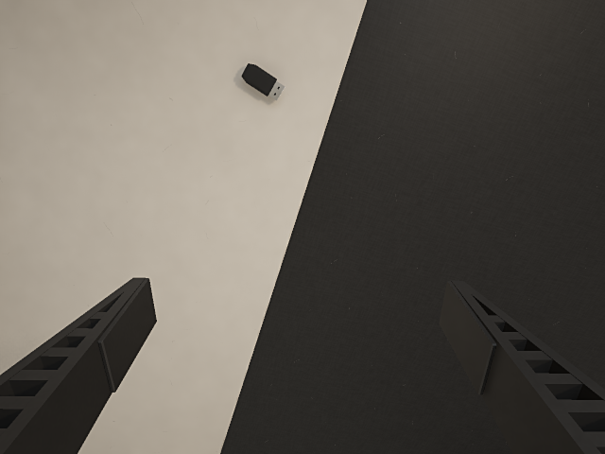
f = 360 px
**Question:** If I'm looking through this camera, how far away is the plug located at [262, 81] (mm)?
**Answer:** The plug located at [262, 81] sits about 317 mm away.

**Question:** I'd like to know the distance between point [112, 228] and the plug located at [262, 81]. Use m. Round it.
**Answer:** Around 0.21 m, point to point.

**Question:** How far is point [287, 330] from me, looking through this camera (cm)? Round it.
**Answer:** The depth is 113 cm.

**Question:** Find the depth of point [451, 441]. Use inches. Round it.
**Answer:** That's 52 in.

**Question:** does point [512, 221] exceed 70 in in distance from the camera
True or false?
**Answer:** false

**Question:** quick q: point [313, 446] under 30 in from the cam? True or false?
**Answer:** false

